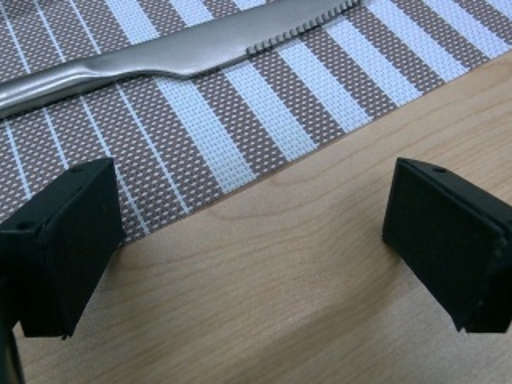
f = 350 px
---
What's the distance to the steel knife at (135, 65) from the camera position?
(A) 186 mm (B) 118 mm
B
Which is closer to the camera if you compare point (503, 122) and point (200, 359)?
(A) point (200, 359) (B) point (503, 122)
A
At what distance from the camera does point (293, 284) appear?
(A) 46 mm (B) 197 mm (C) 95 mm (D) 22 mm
C
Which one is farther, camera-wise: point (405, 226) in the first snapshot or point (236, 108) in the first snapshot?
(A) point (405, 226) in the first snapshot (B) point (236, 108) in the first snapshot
B
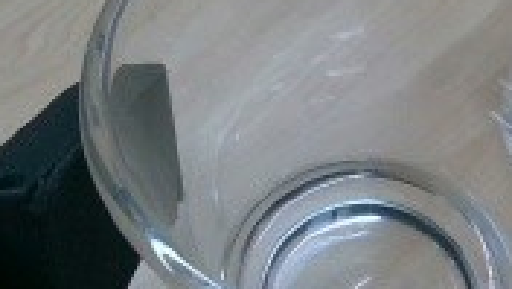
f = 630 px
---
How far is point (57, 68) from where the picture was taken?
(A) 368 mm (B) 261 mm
B
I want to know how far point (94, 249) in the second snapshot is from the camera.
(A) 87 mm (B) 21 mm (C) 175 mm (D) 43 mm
A
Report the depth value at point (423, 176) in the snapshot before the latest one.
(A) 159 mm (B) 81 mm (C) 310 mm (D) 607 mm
B
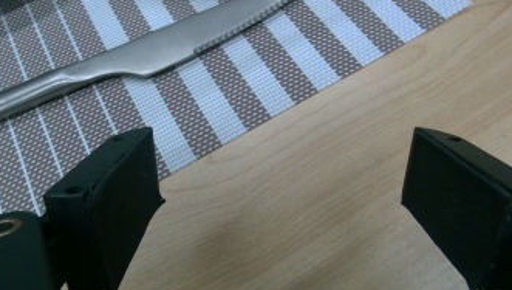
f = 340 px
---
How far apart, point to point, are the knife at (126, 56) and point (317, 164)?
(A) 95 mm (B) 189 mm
A
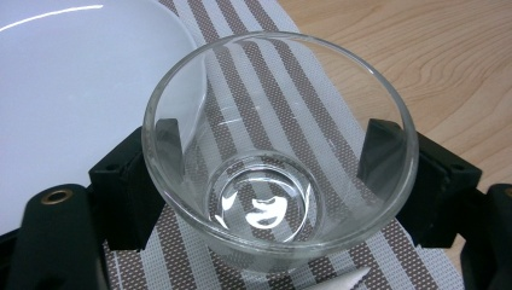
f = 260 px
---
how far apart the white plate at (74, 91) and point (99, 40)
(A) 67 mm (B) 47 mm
B
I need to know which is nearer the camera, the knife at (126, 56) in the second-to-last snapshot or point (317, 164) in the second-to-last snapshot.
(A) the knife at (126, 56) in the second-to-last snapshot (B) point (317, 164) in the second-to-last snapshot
B
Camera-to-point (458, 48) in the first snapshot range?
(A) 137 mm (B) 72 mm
A
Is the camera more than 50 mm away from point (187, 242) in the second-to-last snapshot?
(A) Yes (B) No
A
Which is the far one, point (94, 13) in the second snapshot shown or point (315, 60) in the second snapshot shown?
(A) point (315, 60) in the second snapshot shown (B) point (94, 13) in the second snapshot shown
B
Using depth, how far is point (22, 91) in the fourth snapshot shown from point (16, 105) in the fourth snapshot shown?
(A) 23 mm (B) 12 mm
B
